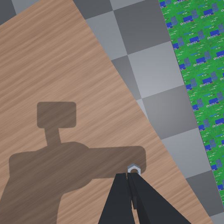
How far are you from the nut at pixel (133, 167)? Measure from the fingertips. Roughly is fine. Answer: 0.07 m.
